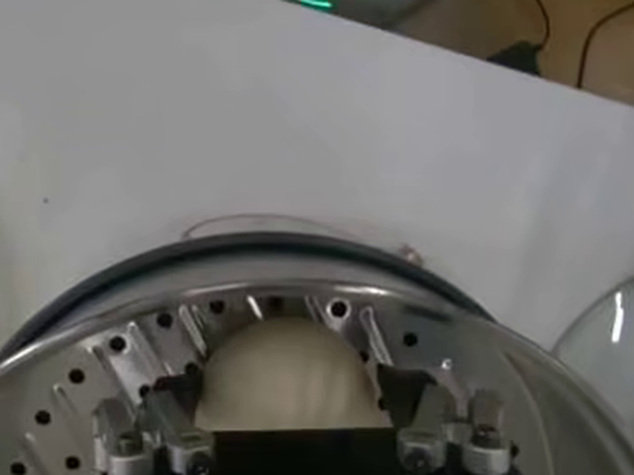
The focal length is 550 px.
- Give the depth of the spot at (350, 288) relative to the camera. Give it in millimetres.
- around 216 millimetres
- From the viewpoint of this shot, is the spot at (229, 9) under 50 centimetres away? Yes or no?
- yes
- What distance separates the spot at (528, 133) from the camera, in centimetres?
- around 38.8 centimetres
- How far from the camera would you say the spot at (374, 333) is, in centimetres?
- around 24.8 centimetres
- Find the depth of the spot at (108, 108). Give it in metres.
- around 0.347 metres
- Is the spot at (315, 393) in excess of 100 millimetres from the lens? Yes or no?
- yes
